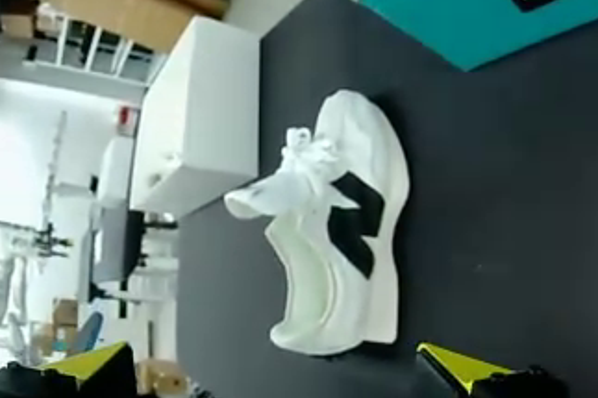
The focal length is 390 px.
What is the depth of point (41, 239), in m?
1.58
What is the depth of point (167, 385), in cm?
265.8
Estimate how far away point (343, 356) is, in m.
0.44
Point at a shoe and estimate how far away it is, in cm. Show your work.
Location: (337, 191)
Edges: (298, 130), (369, 339)
Size in the image = √((369 − 298)² + (339 − 130)²) = 221 px
Real size ≈ 23.5 cm
Depth = focal length × real size / size in the image = 390 × 23.5 / 221 = 41.5 cm
